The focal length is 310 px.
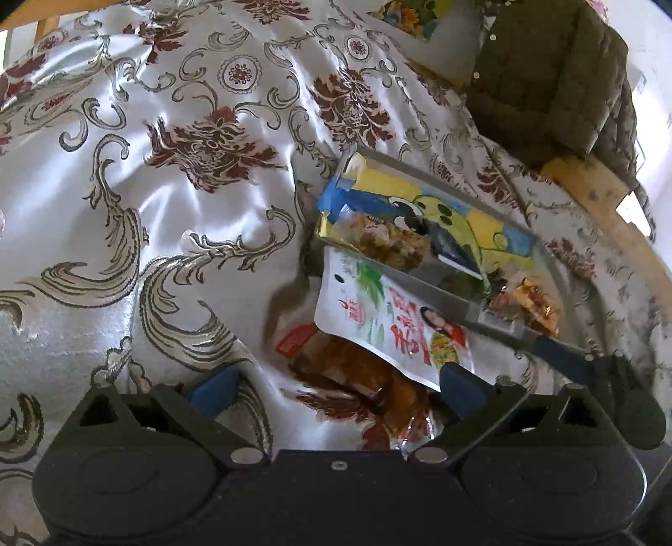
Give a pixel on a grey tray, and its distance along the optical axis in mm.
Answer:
[454, 298], 259 mm

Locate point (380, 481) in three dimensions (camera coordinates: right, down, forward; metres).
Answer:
(0.008, 0.037, 0.052)

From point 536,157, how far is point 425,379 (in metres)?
0.771

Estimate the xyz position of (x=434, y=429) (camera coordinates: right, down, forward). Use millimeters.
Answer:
(63, 93, 190)

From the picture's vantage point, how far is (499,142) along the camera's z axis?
2.316 ft

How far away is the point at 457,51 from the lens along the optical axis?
832mm

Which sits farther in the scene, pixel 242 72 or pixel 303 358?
pixel 242 72

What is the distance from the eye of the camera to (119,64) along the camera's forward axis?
8.47 inches

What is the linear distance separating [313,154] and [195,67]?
9.07 inches

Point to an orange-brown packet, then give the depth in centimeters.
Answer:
(336, 366), 19.1 centimeters

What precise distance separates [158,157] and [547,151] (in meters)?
0.836

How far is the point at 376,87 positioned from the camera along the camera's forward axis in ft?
1.612

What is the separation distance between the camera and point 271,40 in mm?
392

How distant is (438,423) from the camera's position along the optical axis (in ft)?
0.631

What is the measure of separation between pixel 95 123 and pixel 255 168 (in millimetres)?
160

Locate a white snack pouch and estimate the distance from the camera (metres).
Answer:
(374, 319), 0.193 metres

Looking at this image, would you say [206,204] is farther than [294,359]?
Yes

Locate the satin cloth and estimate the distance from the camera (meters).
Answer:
[168,210], 0.179 meters

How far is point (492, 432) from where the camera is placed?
6.6cm

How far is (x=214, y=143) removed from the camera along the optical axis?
31.4 centimetres

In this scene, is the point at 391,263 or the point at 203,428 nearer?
the point at 203,428

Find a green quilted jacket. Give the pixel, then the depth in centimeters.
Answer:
(546, 84), 54.8 centimeters
